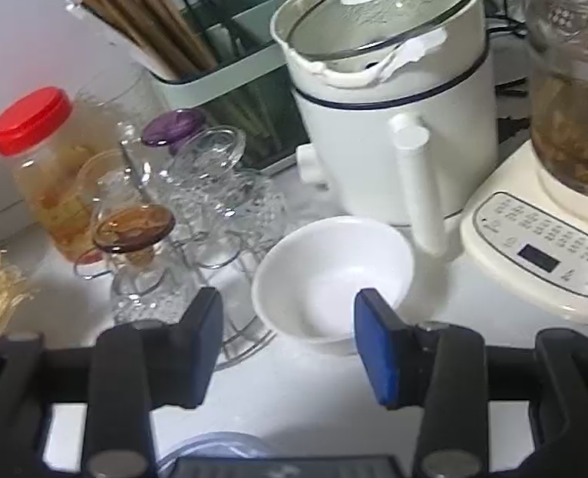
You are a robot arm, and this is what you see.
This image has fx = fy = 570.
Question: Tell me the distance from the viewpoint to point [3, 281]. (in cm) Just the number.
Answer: 44.1

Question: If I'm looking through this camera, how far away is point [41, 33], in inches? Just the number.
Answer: 20.9

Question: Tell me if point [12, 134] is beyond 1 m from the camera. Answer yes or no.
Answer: no

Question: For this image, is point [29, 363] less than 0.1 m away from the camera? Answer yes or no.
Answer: yes

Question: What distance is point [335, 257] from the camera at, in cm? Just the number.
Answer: 46.7

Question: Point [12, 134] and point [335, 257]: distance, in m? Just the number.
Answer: 0.328

